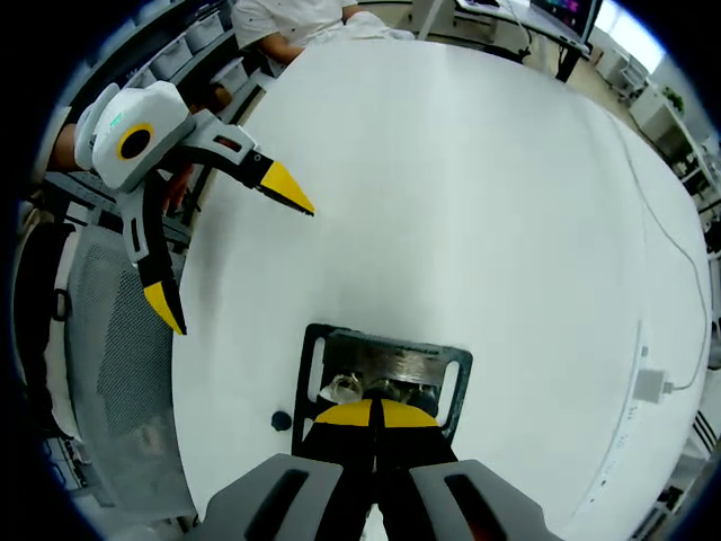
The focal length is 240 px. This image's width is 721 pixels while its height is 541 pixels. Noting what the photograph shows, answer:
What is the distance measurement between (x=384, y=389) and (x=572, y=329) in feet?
0.634

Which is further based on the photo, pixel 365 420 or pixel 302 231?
pixel 302 231

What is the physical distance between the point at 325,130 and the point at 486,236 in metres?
0.210

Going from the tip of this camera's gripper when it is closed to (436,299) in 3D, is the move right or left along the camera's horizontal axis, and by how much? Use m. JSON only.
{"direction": "right", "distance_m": 0.047}

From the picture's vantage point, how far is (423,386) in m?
0.138

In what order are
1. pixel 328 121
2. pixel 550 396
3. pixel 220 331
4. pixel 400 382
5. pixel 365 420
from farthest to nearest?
pixel 328 121 > pixel 220 331 > pixel 550 396 > pixel 400 382 > pixel 365 420

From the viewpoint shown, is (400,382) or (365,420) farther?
(400,382)

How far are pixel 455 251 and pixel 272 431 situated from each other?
0.236 meters

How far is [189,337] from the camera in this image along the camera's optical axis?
207 mm

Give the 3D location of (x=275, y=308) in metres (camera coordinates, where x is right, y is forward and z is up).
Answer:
(-0.087, 0.201, -0.019)

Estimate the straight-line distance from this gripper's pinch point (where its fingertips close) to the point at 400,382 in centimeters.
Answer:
1.9

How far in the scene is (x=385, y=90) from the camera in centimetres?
23.3

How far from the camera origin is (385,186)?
0.208m

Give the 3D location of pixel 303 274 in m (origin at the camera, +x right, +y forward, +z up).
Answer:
(-0.061, 0.203, 0.011)

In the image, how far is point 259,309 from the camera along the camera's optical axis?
0.202 m

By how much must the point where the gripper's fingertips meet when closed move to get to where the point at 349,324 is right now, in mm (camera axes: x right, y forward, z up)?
(-23, 67, 31)

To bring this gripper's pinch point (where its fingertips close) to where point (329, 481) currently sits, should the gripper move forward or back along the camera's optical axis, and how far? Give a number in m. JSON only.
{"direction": "back", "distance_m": 0.081}

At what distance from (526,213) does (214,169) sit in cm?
156.6

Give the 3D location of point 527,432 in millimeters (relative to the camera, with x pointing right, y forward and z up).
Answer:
(146, 160, -138)

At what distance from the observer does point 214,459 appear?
0.181 metres

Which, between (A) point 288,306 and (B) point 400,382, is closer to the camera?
(B) point 400,382

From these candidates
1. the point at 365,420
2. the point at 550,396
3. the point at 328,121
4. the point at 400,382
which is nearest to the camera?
the point at 365,420

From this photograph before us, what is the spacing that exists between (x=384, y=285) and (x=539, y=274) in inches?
5.68

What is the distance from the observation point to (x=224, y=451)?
183mm

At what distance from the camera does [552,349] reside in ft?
0.557

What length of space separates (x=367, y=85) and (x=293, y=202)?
23.3 cm

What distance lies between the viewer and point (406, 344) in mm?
158
